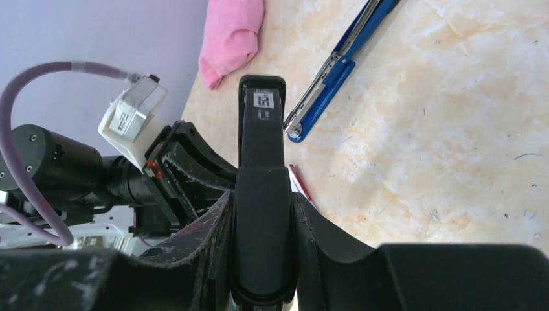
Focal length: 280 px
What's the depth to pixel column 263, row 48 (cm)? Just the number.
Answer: 56
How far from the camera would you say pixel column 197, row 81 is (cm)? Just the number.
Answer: 74
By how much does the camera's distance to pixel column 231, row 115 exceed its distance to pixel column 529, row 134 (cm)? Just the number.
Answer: 35
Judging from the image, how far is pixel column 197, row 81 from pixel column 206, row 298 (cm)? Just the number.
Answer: 73
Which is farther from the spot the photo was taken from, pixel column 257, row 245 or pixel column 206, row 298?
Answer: pixel column 257, row 245
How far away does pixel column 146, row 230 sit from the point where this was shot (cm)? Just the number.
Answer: 52
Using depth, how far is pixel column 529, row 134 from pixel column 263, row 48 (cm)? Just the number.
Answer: 44
